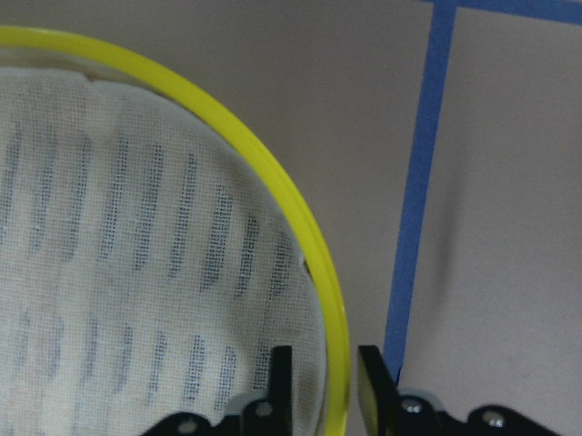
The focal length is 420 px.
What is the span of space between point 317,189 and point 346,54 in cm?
6.0

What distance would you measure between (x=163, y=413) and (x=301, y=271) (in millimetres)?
79

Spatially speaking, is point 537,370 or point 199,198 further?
point 537,370

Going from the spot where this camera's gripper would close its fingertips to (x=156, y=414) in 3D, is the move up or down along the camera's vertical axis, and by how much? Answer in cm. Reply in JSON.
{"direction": "down", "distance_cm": 1.9}

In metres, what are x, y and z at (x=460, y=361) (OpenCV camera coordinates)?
(0.075, 0.067, 0.191)

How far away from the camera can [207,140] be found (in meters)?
0.160

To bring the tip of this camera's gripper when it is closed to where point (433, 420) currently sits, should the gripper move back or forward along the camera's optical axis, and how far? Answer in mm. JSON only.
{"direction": "back", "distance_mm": 52}

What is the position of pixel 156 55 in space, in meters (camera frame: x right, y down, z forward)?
(-0.061, -0.070, 0.184)

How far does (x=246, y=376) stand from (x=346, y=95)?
12.5cm

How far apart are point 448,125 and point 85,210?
0.155m

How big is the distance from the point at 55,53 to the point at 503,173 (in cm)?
18.1

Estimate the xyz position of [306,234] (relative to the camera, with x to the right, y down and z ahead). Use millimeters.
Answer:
(3, 6, 138)

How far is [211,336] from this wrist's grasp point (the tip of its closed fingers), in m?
0.046

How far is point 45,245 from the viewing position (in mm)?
164

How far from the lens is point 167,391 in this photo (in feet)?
0.544

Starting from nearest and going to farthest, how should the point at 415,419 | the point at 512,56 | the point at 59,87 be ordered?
the point at 415,419 → the point at 59,87 → the point at 512,56

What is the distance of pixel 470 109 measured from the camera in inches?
7.26

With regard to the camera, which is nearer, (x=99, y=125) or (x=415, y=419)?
(x=415, y=419)

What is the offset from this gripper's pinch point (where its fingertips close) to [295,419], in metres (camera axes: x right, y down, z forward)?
(-0.011, 0.018, 0.001)

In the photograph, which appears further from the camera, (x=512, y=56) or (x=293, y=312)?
(x=512, y=56)

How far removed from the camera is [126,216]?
16.5 centimetres

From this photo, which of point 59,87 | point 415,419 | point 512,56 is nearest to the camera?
point 415,419

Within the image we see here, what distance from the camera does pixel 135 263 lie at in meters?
0.166

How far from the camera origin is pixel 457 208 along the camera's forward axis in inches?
7.37

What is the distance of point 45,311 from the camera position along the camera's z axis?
0.165 metres

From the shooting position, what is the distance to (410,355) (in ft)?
0.628

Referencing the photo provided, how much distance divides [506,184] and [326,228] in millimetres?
82
